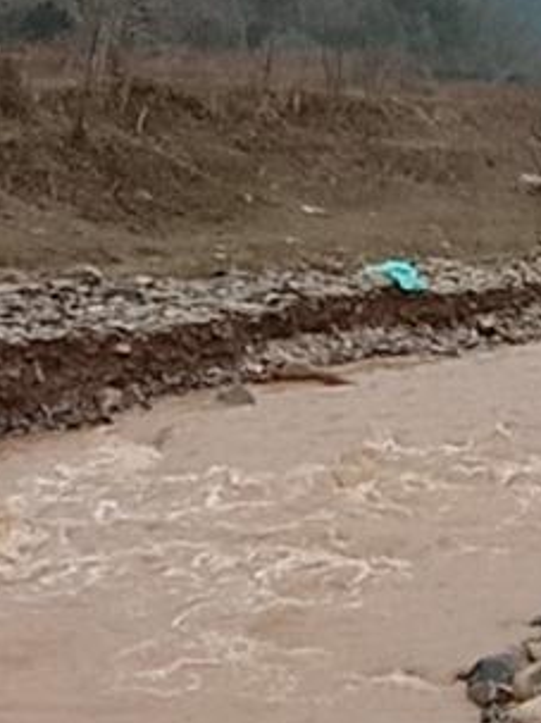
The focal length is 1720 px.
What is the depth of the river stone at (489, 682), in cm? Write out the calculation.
Opposite edges: (488, 654), (488, 706)
Physical span ≈ 21.7 cm
Span in pixels = 706 - 654 = 52 px
Distance from the camera = focal length · physical span / span in pixels = 1720 · 21.7 / 52 = 717.8 cm
